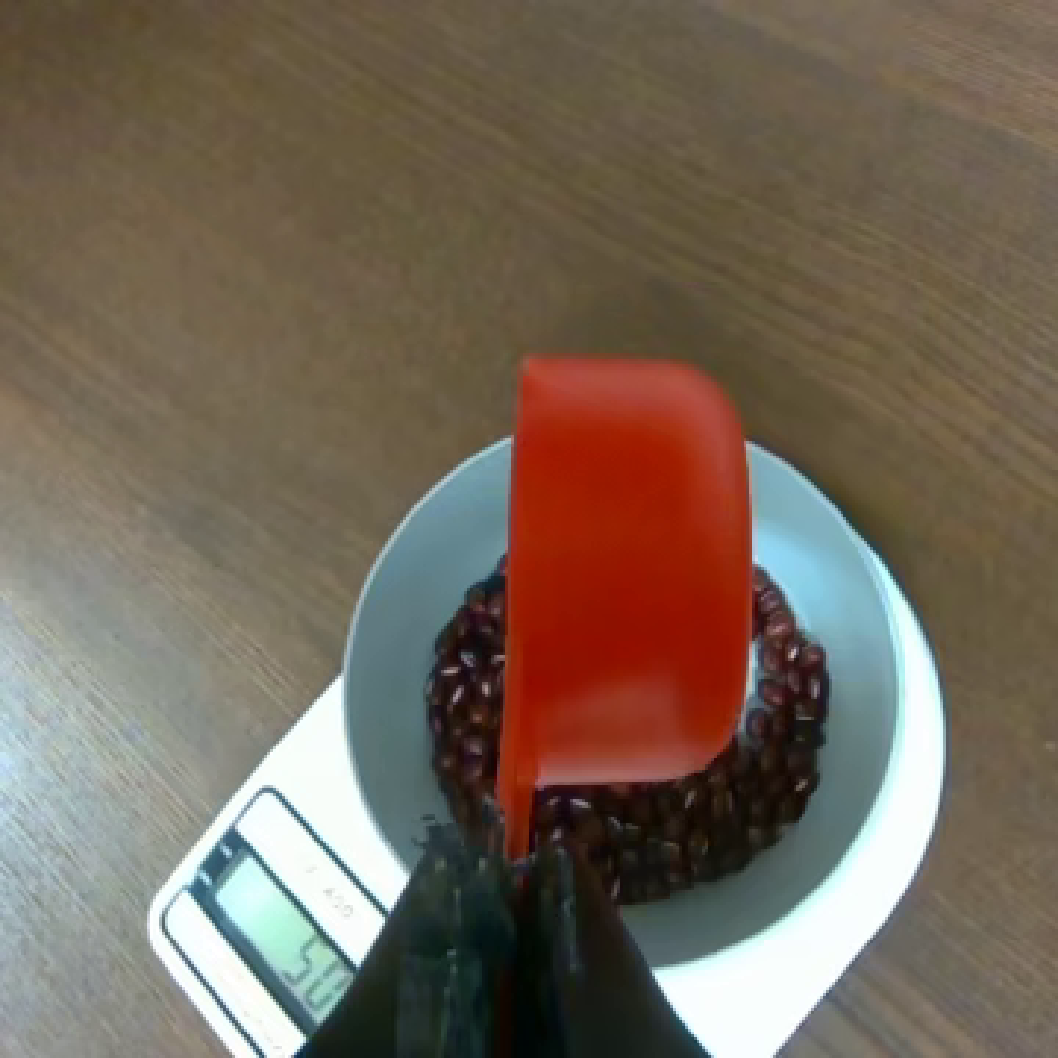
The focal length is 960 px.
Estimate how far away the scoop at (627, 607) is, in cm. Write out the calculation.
Real size ≈ 4.8 cm
Opposite edges: (620, 779), (639, 362)
Apparent size = sqrt((639 - 620)^2 + (779 - 362)^2) = 417 px
Distance = focal length * real size / apparent size = 960 * 4.8 / 417 = 11.1 cm
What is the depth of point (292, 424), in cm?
34.4
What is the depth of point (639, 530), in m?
0.106
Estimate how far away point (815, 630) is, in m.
0.228
